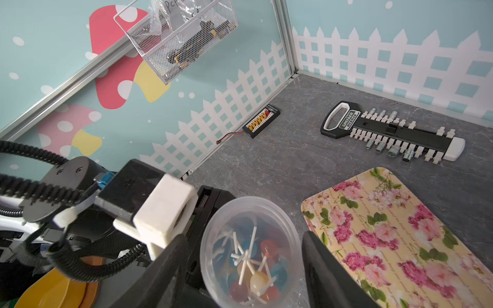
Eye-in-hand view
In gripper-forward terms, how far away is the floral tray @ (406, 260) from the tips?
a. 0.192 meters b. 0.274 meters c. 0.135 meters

c

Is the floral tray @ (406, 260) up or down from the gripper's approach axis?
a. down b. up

a

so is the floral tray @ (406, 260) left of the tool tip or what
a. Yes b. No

b

